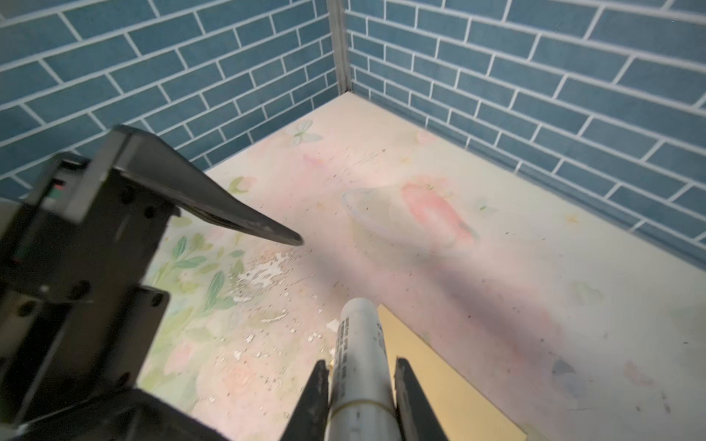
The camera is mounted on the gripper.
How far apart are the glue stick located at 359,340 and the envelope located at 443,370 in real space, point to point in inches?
10.8

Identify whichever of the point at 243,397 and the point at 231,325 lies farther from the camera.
point at 231,325

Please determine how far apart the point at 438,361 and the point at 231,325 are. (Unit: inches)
12.2

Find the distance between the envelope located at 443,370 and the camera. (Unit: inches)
13.0

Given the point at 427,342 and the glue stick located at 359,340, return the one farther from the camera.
point at 427,342

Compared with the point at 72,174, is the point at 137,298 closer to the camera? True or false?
False

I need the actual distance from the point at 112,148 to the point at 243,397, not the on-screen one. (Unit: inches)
13.1

